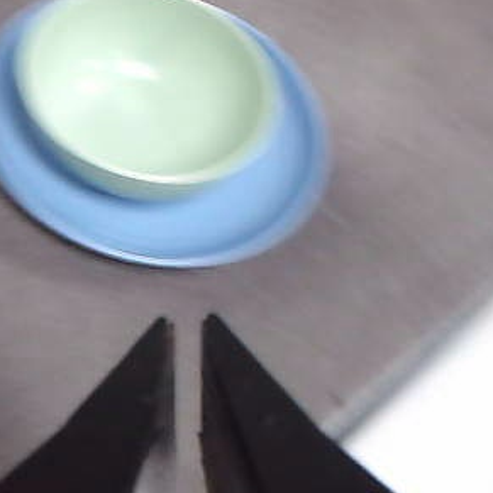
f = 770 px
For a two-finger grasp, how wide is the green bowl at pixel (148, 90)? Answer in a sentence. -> My estimate is 13.7 centimeters.
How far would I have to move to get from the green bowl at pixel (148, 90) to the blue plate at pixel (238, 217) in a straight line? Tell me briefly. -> Around 9.7 centimeters, point to point.
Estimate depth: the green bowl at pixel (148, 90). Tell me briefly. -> Roughly 46.5 centimeters from the viewpoint.
